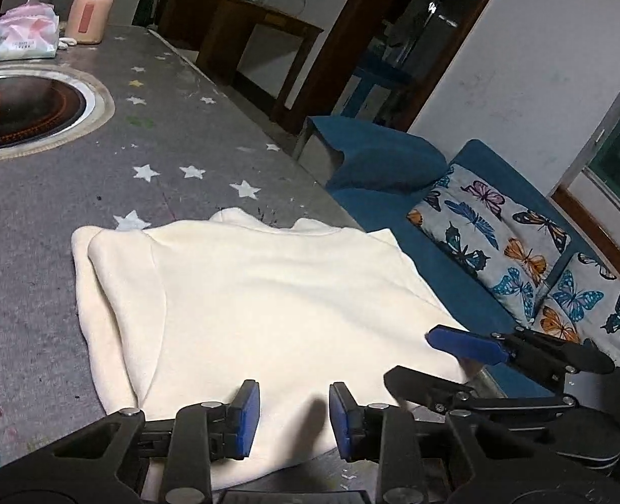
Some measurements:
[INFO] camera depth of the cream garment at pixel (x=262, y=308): 20.0 cm
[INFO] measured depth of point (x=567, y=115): 130.4 cm
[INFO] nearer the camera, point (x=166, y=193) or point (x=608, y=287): point (x=166, y=193)
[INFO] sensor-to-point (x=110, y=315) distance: 16.9 cm
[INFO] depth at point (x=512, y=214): 134.4 cm
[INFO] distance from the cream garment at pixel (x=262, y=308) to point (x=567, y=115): 174.9 cm
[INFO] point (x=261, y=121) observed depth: 250.6 cm
